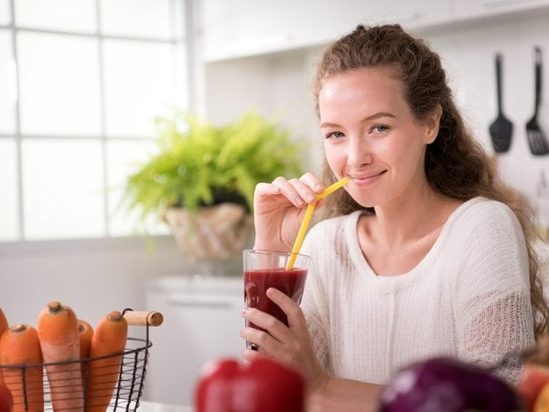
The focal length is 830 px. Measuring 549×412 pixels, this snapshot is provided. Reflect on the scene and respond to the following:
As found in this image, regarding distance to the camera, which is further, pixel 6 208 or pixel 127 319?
pixel 6 208

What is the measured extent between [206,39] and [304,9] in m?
0.67

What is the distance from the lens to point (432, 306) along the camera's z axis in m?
1.74

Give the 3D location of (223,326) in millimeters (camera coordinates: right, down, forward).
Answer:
(-222, 526, 3648)

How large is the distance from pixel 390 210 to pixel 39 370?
3.17 feet

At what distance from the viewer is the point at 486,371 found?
25.4 inches

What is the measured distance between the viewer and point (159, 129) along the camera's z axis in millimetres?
4004

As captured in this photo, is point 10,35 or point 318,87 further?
point 10,35

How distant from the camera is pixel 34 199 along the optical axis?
148 inches

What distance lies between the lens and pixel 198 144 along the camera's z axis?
379 cm

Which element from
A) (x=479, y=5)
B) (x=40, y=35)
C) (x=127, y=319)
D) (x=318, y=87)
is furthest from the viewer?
(x=40, y=35)

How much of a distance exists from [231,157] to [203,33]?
2.81 feet

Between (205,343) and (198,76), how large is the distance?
1416mm

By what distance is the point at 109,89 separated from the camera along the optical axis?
4.09 meters

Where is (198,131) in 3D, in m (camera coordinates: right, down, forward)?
(-0.35, -0.34, 3.85)

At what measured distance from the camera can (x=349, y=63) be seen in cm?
176

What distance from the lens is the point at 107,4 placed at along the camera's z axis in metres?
4.08

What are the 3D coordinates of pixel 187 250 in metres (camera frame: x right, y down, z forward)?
(-0.40, 0.20, 3.79)

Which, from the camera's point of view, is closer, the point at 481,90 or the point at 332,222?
the point at 332,222

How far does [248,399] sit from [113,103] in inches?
144

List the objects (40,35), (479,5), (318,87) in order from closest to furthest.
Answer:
(318,87) < (479,5) < (40,35)

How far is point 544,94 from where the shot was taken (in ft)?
11.1

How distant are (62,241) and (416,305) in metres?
2.36
